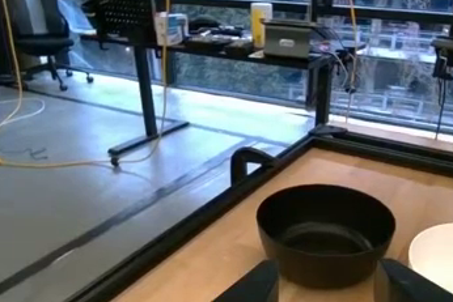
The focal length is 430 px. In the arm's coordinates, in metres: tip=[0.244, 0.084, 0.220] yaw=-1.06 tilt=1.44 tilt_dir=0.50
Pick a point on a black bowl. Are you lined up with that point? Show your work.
Black bowl: at (325, 233)
Going straight down, the gripper lands: below the picture
Error right in the picture ≈ 0.046 m
Error up in the picture ≈ 0.385 m
Picture right, in the arm's axes = (cos(yaw), sin(yaw)) = (cos(-1.06), sin(-1.06)) = (0.489, -0.872)
Picture up, in the arm's axes = (-sin(yaw), cos(yaw)) = (0.872, 0.489)
Move = error right * picture right + error up * picture up = 0.046 * (0.489, -0.872) + 0.385 * (0.872, 0.489) = (0.358, 0.148) m
New position = tip + move = (0.244, 0.084) + (0.358, 0.148) = (0.602, 0.232) m
Distance to move = sqrt(0.358^2 + 0.148^2) = 0.387 m
Lined up (within 0.02 m)? 0.387 >= 0.02, so no
